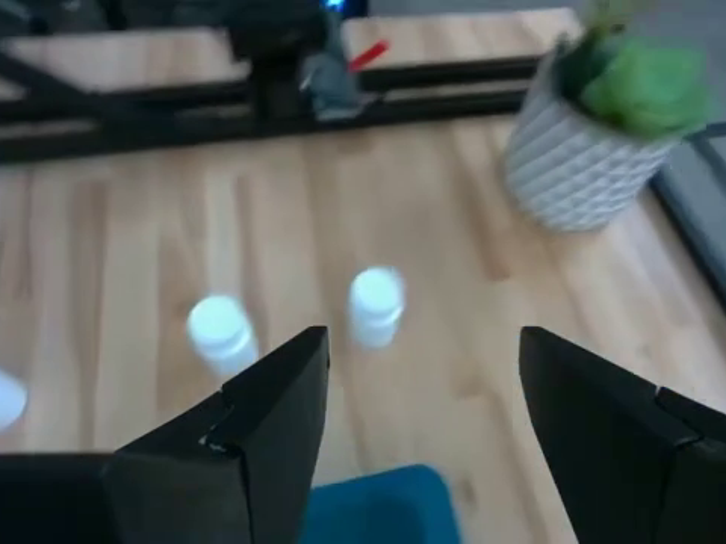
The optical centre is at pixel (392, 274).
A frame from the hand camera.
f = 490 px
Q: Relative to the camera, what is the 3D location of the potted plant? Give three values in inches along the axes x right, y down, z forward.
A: 6.7, -4.9, 14.6
